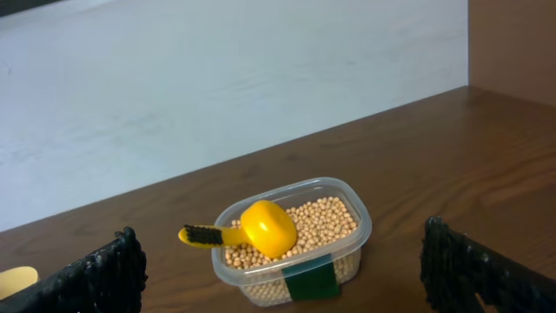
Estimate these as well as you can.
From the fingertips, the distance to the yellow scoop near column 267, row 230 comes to 0.19 m.
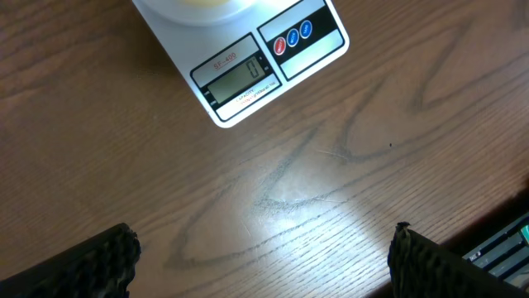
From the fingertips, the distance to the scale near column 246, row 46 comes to 0.19 m.
